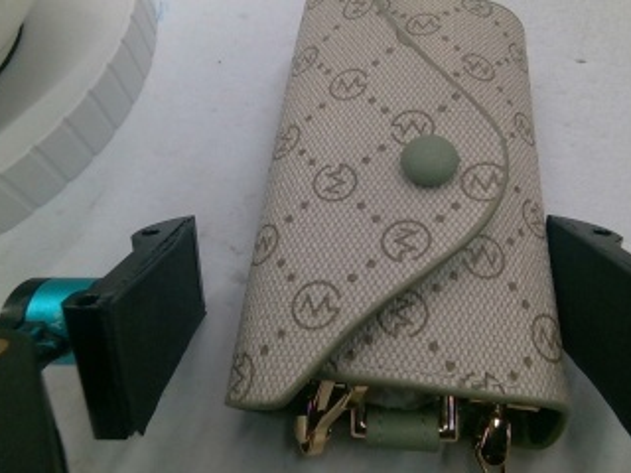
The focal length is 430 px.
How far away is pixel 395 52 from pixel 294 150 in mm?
30

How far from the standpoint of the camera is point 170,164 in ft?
0.392

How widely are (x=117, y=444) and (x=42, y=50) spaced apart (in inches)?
4.20

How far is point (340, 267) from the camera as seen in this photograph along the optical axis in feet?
0.238

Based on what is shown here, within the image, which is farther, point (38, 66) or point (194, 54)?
point (194, 54)

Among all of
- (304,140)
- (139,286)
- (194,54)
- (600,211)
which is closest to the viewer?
(139,286)

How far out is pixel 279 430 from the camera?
0.290 ft

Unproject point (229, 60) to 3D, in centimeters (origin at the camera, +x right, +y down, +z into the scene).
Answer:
(-2.7, -5.6, 13.7)

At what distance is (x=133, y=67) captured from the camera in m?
0.129

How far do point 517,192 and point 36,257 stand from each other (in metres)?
0.114

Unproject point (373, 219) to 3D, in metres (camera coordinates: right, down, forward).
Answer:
(0.010, -0.003, 0.075)

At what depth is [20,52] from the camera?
121 mm

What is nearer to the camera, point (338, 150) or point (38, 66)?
point (338, 150)

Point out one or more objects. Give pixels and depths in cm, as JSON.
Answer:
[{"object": "beige patterned key pouch", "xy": [405, 211], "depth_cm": 7.5}]

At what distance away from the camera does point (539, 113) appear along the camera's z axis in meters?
0.124

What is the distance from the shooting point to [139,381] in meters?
0.068

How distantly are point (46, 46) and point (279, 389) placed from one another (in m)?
0.118

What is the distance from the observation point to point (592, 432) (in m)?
0.086
